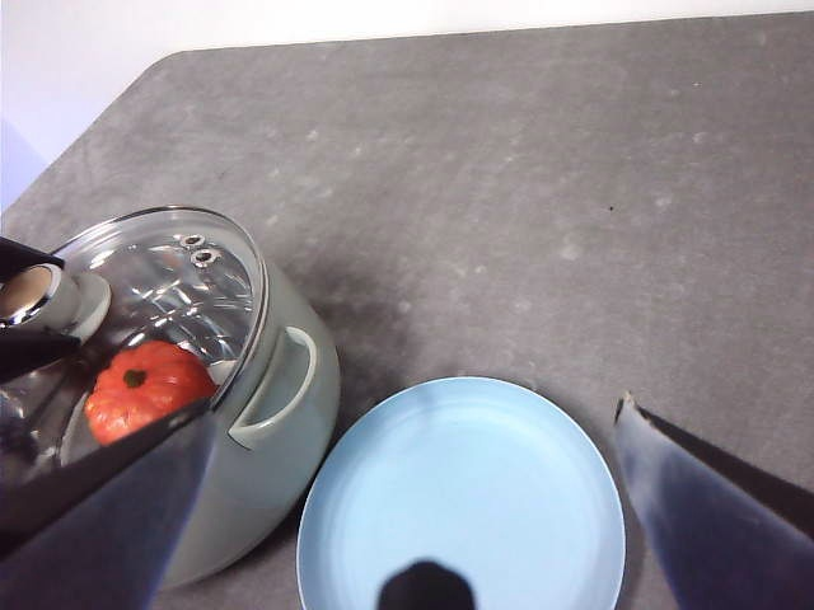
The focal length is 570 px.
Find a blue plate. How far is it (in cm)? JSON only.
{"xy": [467, 475], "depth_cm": 38.5}
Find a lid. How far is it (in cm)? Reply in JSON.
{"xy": [182, 270], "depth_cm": 43.8}
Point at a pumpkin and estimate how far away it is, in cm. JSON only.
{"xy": [150, 380], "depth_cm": 37.5}
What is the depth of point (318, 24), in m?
0.81
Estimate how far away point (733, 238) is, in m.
0.43
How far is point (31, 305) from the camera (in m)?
0.32
